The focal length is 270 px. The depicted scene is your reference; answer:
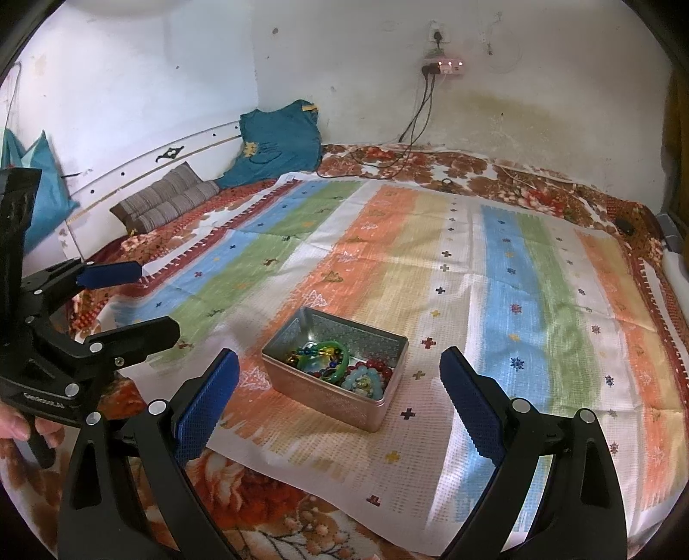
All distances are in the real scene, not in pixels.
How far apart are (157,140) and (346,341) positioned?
1.092m

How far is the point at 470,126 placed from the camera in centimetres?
84.4

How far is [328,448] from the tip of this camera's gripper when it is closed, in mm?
172

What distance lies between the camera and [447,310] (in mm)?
389

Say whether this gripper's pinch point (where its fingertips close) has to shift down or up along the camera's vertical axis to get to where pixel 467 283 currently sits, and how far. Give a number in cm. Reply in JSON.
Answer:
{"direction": "up", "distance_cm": 3.4}

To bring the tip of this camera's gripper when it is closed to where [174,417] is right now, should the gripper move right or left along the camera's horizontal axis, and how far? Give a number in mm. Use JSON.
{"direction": "left", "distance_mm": 54}

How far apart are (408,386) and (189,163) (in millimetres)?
1173

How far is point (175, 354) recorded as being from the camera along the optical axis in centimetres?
33.0

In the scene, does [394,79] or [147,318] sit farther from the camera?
[394,79]

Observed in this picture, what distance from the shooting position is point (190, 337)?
1.180 ft

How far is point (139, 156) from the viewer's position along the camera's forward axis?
716 mm

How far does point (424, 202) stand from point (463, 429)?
24.43 inches

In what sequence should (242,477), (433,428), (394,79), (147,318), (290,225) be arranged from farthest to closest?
1. (394,79)
2. (290,225)
3. (147,318)
4. (433,428)
5. (242,477)

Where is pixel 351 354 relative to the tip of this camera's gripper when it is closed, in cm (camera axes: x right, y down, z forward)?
(0.9, 5.8, 20.9)

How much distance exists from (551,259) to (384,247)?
40.6cm

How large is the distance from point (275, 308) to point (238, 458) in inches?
9.48

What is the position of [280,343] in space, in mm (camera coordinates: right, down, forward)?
(-75, 72, 299)

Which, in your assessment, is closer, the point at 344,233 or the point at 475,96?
the point at 344,233

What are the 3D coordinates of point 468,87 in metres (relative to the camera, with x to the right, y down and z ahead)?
(0.488, -0.760, 0.741)

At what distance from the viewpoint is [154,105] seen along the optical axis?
26.85 inches

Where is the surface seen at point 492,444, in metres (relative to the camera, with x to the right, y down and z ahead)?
(0.046, 0.050, 0.061)

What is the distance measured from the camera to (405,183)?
825 millimetres

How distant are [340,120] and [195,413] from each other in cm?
129.3

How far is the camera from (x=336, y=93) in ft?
3.295

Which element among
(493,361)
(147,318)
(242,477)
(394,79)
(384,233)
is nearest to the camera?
(242,477)

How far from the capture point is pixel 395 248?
0.530 metres

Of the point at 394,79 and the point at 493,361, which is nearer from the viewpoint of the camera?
the point at 493,361
